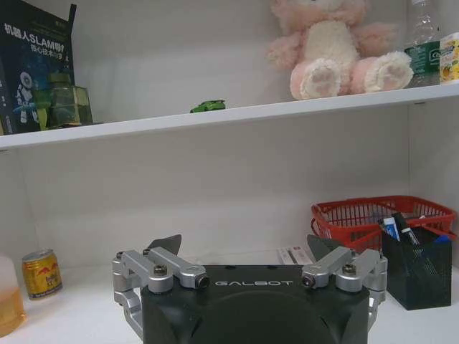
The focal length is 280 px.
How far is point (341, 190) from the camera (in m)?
0.69
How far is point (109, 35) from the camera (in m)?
0.65
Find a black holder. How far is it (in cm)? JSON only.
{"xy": [416, 269], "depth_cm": 43.3}
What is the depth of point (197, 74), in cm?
65.5
